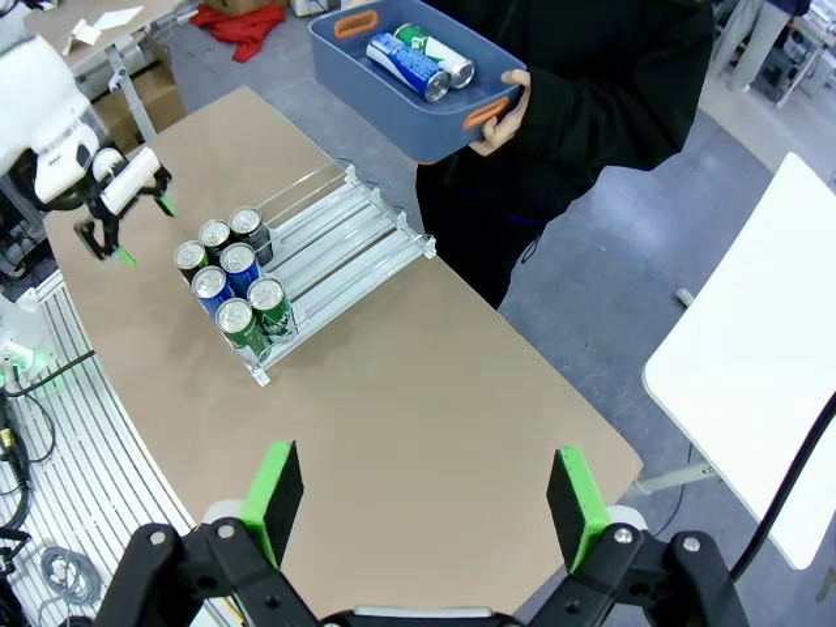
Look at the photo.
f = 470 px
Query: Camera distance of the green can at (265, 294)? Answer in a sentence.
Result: From the viewpoint of this photo, the green can at (265, 294) is 0.621 metres away.
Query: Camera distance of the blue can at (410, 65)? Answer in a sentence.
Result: From the viewpoint of this photo, the blue can at (410, 65) is 0.584 metres away.
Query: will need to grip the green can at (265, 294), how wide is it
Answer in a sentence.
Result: The breadth of the green can at (265, 294) is about 0.052 metres.
